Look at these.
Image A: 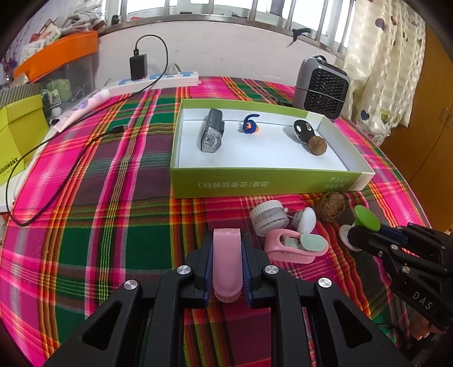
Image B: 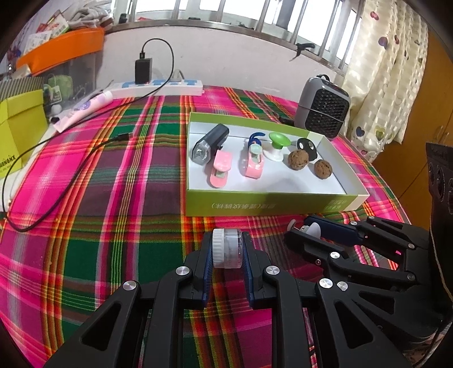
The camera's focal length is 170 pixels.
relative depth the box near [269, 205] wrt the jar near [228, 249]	5.2 centimeters
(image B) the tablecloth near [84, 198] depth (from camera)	13.7 centimeters
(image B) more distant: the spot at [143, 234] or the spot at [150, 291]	the spot at [143, 234]
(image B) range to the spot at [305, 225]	15.2 centimeters
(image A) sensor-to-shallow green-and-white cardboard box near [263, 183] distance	14.5 centimeters
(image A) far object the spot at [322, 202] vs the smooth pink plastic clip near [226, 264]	the spot at [322, 202]
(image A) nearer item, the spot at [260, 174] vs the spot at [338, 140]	the spot at [260, 174]
